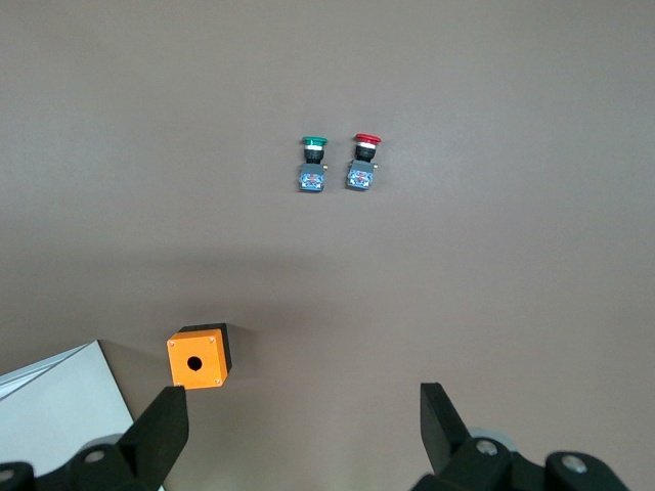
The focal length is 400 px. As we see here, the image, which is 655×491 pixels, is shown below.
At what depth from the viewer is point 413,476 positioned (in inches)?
26.44

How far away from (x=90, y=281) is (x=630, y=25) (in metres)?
0.903

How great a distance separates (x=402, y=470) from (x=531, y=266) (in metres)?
0.403

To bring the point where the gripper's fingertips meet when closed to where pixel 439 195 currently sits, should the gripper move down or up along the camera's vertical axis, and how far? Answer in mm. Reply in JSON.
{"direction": "up", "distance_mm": 138}

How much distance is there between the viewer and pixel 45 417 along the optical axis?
48.8 centimetres

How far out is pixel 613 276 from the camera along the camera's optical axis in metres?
0.622

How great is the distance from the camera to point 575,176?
0.602m

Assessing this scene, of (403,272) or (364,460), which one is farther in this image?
(364,460)

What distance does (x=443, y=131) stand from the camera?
59.4 cm

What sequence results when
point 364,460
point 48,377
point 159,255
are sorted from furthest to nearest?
point 364,460, point 159,255, point 48,377

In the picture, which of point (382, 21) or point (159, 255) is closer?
point (382, 21)

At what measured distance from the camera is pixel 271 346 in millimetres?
640

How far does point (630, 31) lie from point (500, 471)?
721 millimetres

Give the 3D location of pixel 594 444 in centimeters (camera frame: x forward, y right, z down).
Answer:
(66.1, 44.5, 33.3)

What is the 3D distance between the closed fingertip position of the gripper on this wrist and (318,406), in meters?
0.532

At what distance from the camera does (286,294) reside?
0.629 m

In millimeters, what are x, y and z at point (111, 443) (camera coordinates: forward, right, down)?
(109, -61, 55)

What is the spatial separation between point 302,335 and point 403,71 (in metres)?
0.434

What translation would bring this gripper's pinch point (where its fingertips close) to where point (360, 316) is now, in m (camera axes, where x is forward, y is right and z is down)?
(0.469, 0.060, 0.051)

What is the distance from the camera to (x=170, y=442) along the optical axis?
13.4cm

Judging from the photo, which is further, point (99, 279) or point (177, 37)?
point (99, 279)

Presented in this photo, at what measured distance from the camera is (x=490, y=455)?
10.0 cm

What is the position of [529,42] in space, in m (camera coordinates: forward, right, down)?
(0.575, 0.293, -0.301)

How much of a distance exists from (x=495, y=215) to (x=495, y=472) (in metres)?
0.569

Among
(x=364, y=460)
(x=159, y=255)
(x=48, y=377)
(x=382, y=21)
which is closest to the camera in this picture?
(x=48, y=377)

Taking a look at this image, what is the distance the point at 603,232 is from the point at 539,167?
14.6cm

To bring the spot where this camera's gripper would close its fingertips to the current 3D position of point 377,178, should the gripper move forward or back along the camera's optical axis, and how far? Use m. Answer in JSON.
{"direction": "forward", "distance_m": 0.440}
